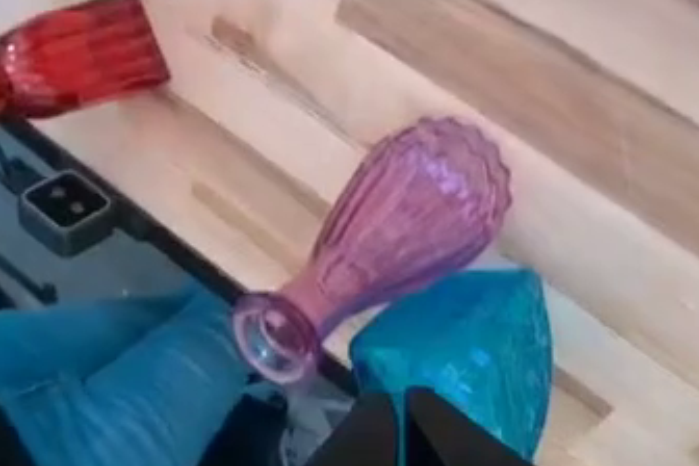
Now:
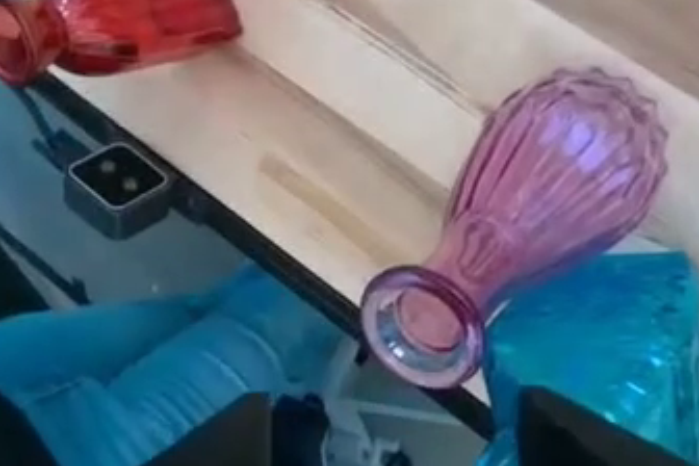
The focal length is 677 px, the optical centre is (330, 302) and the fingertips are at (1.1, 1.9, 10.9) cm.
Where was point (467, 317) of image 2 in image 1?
[305, 333]
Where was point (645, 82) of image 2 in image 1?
[489, 129]
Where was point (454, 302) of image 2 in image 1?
[296, 322]
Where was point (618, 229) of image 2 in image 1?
[461, 252]
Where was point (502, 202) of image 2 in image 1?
[356, 237]
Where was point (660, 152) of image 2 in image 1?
[502, 187]
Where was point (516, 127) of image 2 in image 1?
[375, 173]
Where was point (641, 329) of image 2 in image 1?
[476, 336]
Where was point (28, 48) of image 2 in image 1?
out of view
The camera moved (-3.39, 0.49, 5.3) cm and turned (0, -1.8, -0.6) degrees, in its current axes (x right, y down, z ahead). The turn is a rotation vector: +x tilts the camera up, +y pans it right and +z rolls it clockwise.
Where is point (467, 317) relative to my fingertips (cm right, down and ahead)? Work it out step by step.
In image 1: (305, 333)
Lens distortion: small
With the camera's turn undone = (305, 333) rotated by (0, 1.8, 0.6) degrees = (326, 333)
Parallax in x = 326 − 467 = -141 px
Pixels from centre = 326 − 330 = -4 px
Depth = (focal length × move right − pixels from centre × move ahead) ÷ parallax = (677 × (-3.39) − (-4) × 5.3) ÷ (-141) = (-2295.03 − (-21.2)) ÷ (-141) = -2273.83 ÷ (-141) = 16.1 cm
Right of the camera = (x − centre x) × depth ÷ focal length = (467 − 330) × 16.1 ÷ 677 = 3.3 cm
Down from the camera = (y − centre y) × depth ÷ focal length = (317 − 302) × 16.1 ÷ 677 = 0.4 cm
Offset = (right, down, depth) − fingertips = (3.3, 0.4, 16.1) − (1.1, 1.9, 10.9) = (2.2, -1.5, 5.2) cm
Between the fingers? no
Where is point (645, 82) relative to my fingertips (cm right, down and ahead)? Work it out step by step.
In image 1: (489, 129)
Lens distortion: small
With the camera's turn undone = (489, 129) rotated by (0, 1.8, 0.6) degrees = (513, 129)
Parallax in x = 513 − 645 = -132 px
Pixels from centre = 513 − 330 = 183 px
Depth = (focal length × move right − pixels from centre × move ahead) ÷ parallax = (677 × (-3.39) − 183 × 5.3) ÷ (-132) = (-2295.03 − 969.9) ÷ (-132) = -3264.93 ÷ (-132) = 24.7 cm
Right of the camera ≈ 11.7 cm
Down from the camera ≈ -8.1 cm
Offset = (right, down, depth) − fingertips = (11.7, -8.1, 24.7) − (1.1, 1.9, 10.9) = (10.6, -10.0, 13.8) cm
Between the fingers? no
